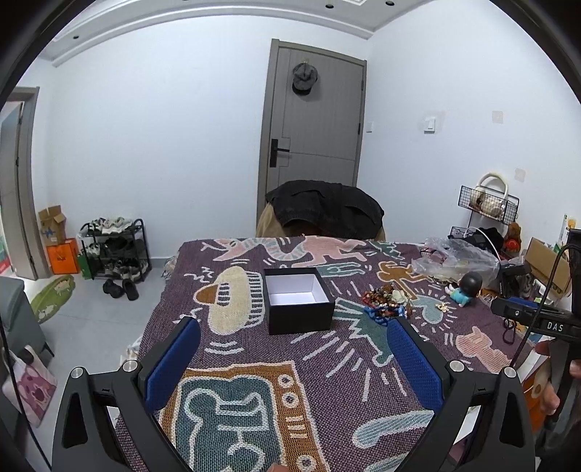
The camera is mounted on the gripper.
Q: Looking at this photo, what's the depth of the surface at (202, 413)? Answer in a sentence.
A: The range from the camera to the surface at (202, 413) is 19.8 centimeters.
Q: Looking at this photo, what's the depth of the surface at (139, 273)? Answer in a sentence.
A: The range from the camera to the surface at (139, 273) is 157.4 centimeters.
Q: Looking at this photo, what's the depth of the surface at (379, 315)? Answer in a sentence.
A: The range from the camera to the surface at (379, 315) is 39.9 centimeters.
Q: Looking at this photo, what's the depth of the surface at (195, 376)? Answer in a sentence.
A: The range from the camera to the surface at (195, 376) is 24.5 centimeters.
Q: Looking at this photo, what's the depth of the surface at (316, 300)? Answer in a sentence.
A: The range from the camera to the surface at (316, 300) is 43.0 centimeters.
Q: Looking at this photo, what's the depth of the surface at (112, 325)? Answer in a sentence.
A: The range from the camera to the surface at (112, 325) is 110.5 centimeters.
